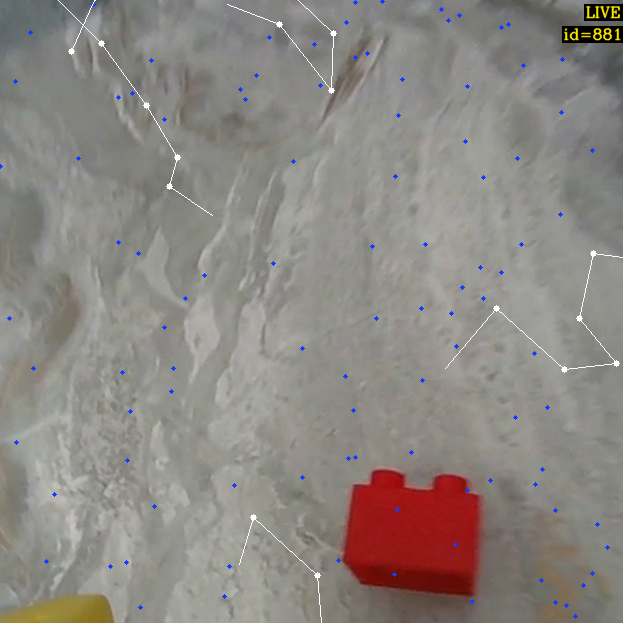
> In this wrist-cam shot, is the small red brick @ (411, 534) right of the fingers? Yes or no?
yes
